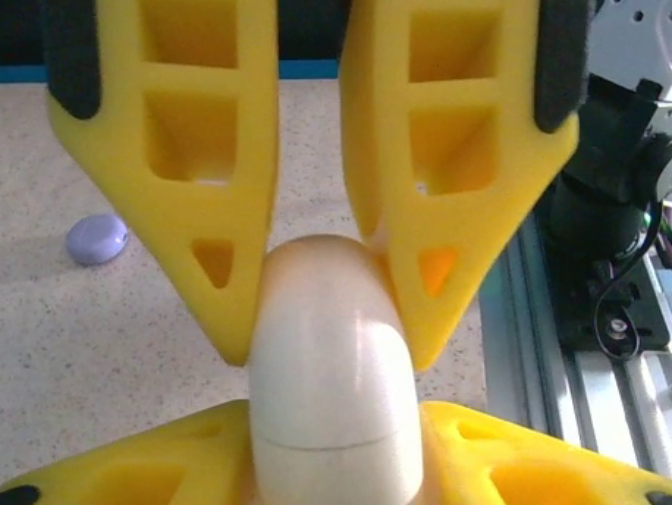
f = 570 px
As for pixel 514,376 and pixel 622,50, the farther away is pixel 514,376.
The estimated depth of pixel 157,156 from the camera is 68 mm.
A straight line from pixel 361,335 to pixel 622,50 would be 326 mm long.
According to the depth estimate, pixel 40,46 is 734 mm from the camera.
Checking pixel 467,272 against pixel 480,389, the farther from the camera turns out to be pixel 480,389.
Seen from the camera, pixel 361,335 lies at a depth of 65 mm.
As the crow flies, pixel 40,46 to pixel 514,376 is 714 mm.
